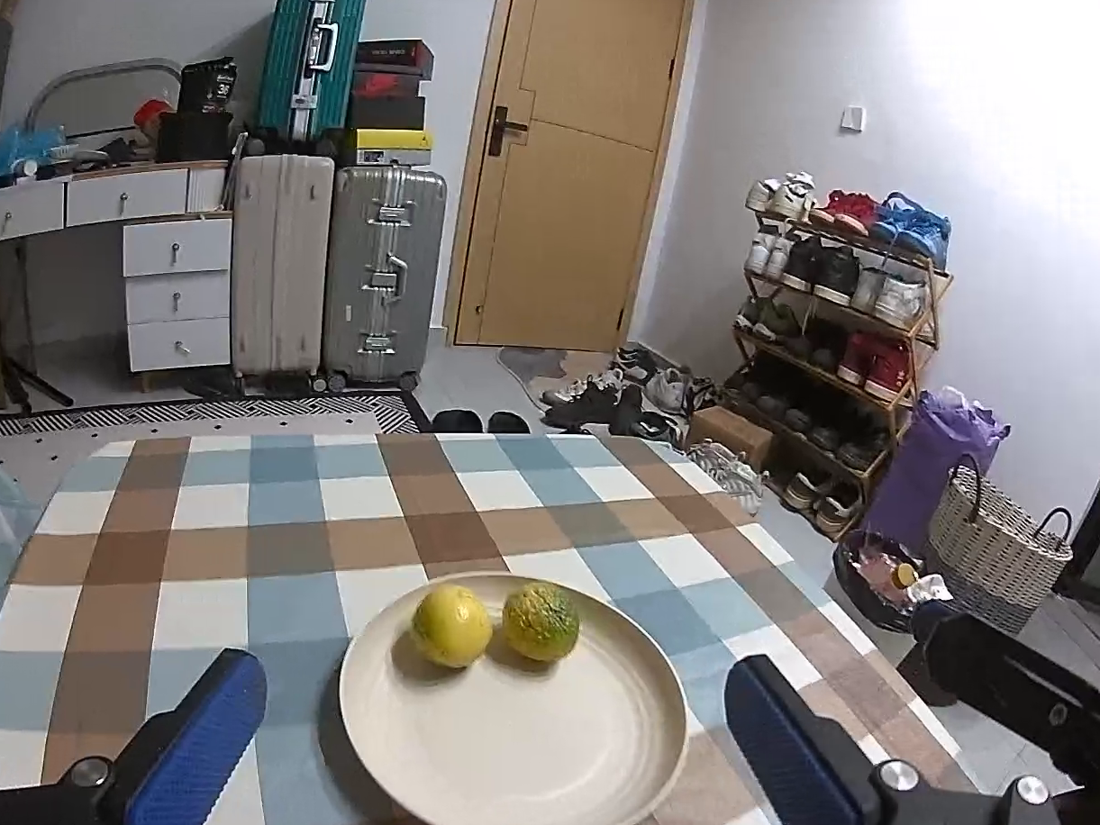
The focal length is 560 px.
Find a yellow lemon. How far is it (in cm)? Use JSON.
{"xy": [452, 626], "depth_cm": 31.1}
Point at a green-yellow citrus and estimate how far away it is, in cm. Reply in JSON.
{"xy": [540, 621], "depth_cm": 32.7}
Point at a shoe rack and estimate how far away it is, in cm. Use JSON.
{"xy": [833, 326], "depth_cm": 151.9}
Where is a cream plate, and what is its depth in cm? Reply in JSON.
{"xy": [509, 740], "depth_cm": 29.2}
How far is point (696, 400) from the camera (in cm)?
211.2
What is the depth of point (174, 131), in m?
1.21
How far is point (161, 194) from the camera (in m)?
1.26
